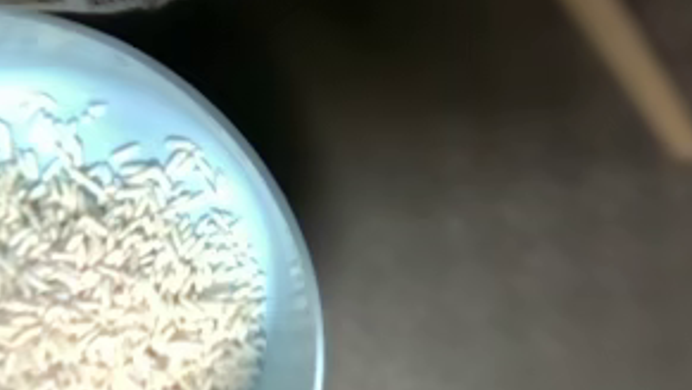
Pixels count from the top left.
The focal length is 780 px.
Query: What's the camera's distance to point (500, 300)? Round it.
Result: 19 centimeters
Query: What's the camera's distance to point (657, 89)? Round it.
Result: 18 centimeters
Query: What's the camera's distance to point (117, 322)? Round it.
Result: 17 centimeters
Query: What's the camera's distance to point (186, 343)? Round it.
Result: 18 centimeters
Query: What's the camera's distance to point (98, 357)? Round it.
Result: 17 centimeters
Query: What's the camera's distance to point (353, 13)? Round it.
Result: 18 centimeters
